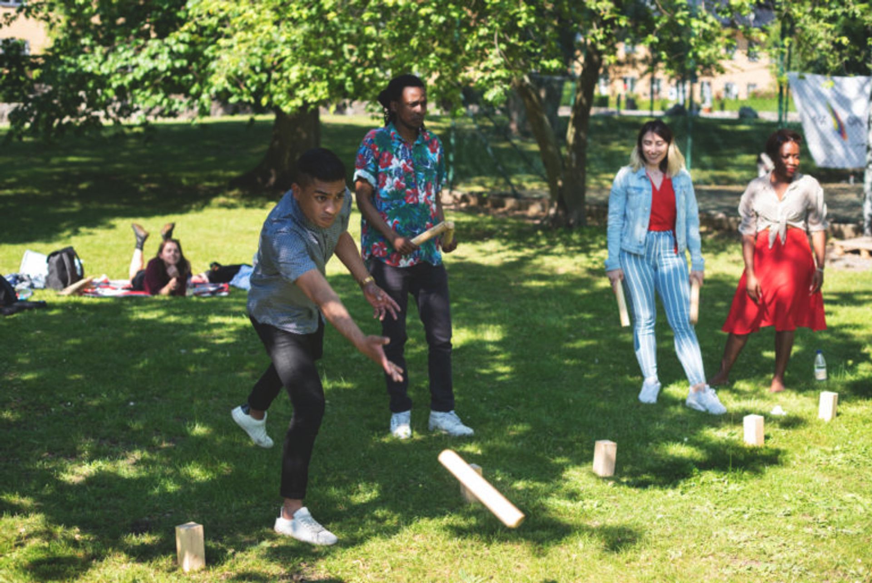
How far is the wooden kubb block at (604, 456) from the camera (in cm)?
535.5
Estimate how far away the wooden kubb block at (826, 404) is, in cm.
639.8
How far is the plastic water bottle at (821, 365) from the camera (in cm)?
725.4
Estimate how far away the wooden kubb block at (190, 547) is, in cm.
420.7
